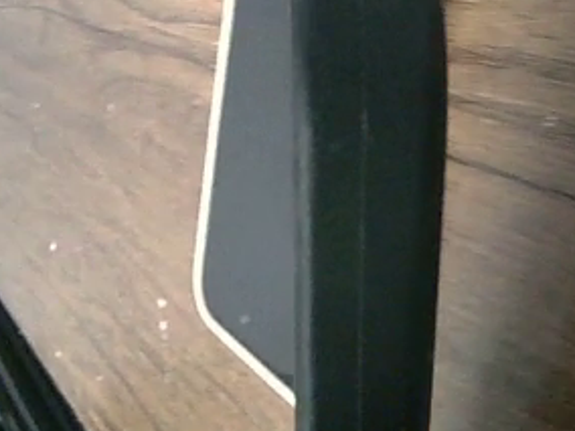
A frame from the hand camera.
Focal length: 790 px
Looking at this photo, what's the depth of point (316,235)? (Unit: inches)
Depth: 2.5 in.
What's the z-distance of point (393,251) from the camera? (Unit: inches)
2.5 in, roughly.
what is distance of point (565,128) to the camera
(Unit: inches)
Close to 5.5 in.
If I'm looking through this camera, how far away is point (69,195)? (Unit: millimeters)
That's 389 mm.
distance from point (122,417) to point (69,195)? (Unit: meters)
Close to 0.114 m.
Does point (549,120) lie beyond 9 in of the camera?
No
